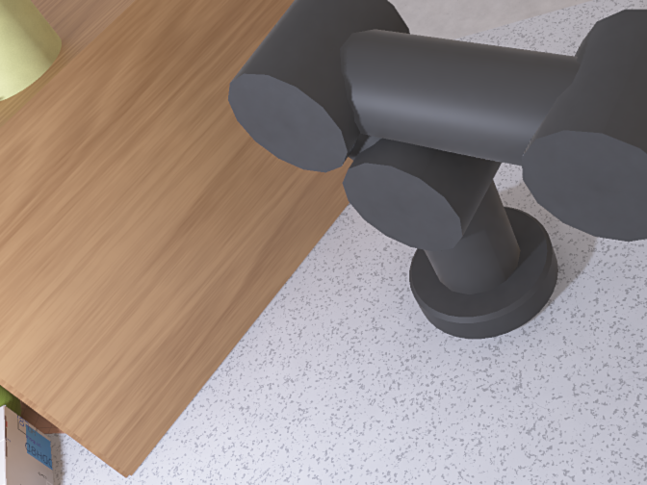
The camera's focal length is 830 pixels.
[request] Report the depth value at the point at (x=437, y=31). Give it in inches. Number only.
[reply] 104.0
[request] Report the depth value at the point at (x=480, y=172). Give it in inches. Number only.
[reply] 25.6
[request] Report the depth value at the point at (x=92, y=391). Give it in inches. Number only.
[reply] 30.6
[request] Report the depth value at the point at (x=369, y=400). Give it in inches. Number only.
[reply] 30.7
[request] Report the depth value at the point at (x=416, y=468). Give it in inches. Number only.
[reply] 28.1
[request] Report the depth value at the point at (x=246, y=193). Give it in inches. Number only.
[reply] 33.3
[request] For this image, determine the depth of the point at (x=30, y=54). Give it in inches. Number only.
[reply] 26.3
